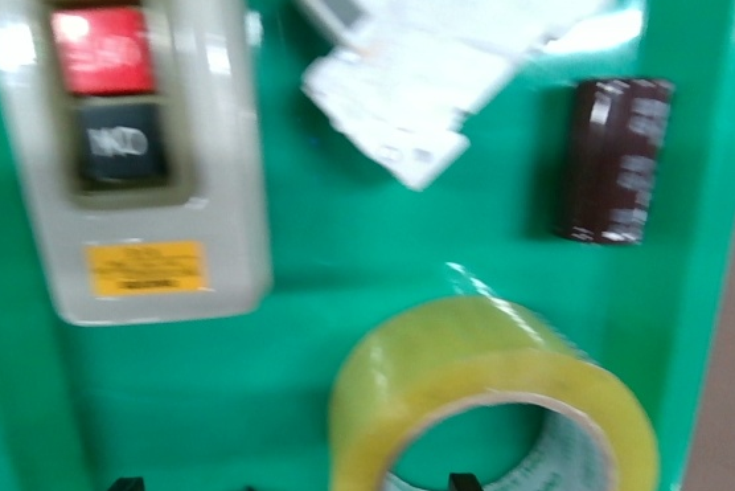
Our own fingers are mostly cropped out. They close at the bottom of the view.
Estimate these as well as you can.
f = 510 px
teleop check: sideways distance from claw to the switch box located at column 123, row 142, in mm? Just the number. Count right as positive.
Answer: -41
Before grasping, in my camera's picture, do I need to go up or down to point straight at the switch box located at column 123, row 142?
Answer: up
